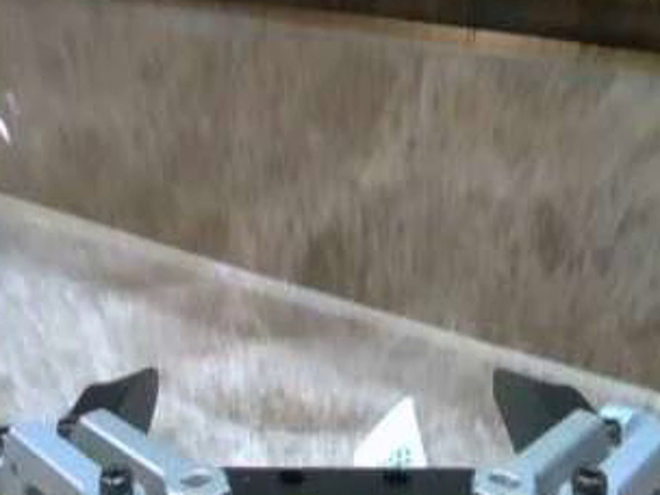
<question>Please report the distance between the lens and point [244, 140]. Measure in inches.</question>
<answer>16.7</answer>
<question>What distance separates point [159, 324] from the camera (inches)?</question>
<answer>16.3</answer>
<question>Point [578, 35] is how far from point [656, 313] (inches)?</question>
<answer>4.3</answer>
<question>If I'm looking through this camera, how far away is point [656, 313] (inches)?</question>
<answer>13.9</answer>
